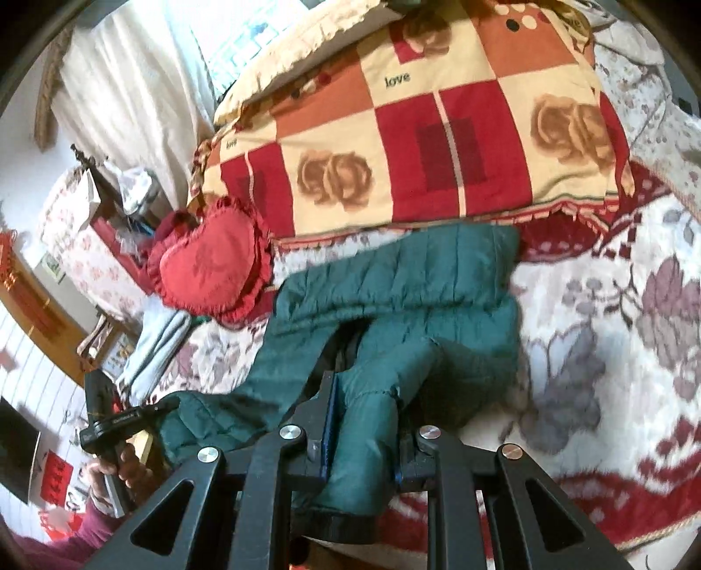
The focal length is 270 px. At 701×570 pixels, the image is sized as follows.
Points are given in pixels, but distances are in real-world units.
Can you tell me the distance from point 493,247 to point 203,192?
0.896 metres

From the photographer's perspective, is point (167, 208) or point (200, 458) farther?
point (167, 208)

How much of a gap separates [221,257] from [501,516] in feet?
2.725

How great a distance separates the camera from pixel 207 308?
740mm

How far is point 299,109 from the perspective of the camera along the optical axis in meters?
0.507

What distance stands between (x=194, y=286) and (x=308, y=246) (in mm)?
389

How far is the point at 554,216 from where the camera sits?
35.8cm

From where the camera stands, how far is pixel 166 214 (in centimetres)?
120.1

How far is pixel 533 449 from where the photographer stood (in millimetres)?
184

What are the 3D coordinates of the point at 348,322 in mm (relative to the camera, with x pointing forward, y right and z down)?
(408, -6, 17)

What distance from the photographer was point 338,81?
1.431 feet

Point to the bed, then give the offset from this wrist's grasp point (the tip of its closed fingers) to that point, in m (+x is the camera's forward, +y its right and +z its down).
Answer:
(584, 322), offset (0.101, 0.269, -0.024)

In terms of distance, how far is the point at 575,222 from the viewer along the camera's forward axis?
1.082 feet

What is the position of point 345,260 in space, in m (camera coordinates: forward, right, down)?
(0.480, -0.013, -0.091)

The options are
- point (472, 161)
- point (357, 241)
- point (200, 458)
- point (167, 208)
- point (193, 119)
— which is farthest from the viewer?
point (167, 208)

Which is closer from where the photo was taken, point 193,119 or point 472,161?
point 472,161

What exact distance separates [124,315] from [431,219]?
6.084 ft

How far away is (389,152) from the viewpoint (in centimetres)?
48.5
